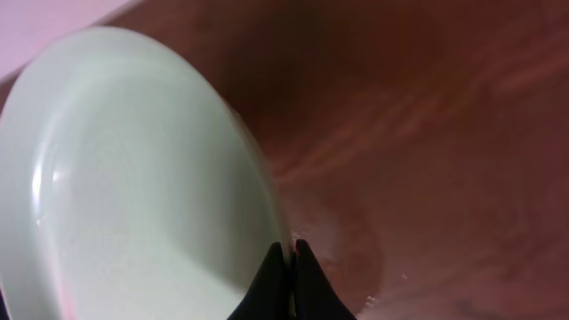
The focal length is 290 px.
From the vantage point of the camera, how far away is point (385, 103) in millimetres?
337

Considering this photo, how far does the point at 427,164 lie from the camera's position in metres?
0.32

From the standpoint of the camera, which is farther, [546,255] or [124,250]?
[546,255]

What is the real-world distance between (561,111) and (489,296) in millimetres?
204

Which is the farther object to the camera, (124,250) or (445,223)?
(445,223)

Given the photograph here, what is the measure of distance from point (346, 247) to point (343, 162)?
98mm

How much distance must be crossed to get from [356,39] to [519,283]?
1.039ft

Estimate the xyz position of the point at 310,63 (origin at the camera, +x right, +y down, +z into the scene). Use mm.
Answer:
(36, -120, 364)

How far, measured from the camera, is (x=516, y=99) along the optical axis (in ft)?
1.00

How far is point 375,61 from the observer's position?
1.132ft

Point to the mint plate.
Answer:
(133, 196)

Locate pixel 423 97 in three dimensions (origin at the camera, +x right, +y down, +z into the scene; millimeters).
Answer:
(162, -70, 328)

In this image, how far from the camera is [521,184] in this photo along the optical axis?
0.972ft

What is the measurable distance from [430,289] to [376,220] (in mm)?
89

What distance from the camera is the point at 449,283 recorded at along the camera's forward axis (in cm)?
30.2

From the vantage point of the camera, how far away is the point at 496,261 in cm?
29.4

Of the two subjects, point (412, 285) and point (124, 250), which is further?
point (412, 285)

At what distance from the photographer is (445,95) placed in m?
0.32
